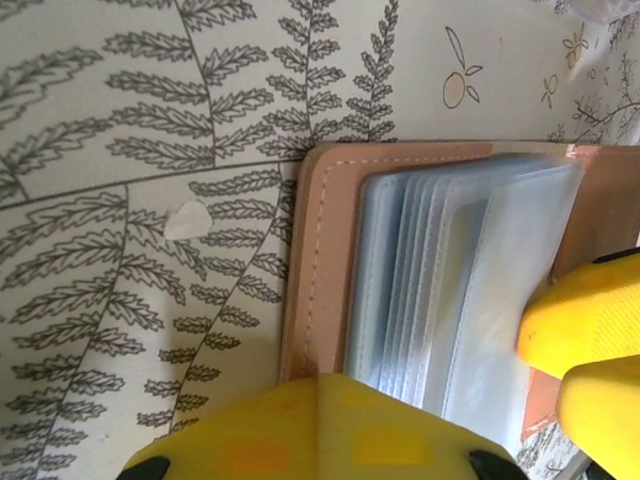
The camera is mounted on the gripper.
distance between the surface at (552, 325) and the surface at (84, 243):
121 mm
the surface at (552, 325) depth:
133 mm
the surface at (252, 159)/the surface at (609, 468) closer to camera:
the surface at (252, 159)
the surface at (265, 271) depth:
82 mm
